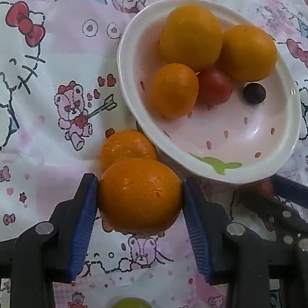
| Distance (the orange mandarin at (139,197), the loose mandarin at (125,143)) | 6.7 cm |
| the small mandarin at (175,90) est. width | 4.0 cm |
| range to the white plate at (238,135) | 22.4 cm |
